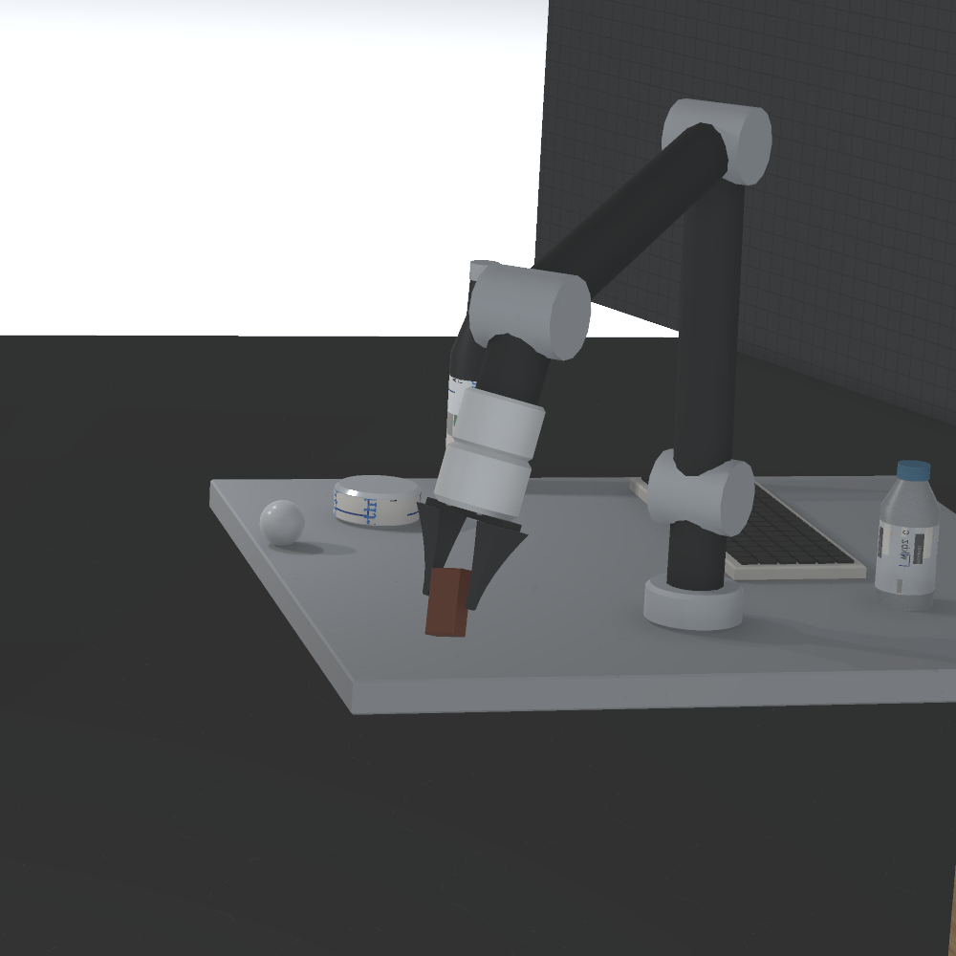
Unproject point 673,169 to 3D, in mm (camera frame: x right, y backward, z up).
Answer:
(164, -3192, 258)

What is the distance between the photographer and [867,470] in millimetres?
7322

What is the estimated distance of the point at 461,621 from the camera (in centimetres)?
300.4

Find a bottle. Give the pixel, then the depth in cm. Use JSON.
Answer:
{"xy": [907, 541], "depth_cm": 346.8}

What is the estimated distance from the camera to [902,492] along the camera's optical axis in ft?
11.383

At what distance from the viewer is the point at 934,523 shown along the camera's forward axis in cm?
347.3

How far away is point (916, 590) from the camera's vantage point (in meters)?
3.479

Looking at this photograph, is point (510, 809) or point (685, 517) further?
point (510, 809)

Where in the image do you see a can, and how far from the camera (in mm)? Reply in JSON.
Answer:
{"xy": [377, 501], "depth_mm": 3670}

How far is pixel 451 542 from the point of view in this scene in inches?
119.48

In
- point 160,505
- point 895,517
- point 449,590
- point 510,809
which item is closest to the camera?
point 449,590

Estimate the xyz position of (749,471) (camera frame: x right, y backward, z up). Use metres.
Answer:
(0.241, -3.378, 0.006)

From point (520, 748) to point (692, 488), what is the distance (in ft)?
7.087

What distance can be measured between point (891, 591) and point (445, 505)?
61.9cm

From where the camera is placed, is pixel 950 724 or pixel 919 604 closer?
pixel 919 604

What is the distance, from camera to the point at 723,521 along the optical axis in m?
3.347

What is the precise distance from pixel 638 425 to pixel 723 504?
4.270m

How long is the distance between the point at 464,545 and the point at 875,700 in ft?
1.682

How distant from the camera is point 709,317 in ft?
10.874
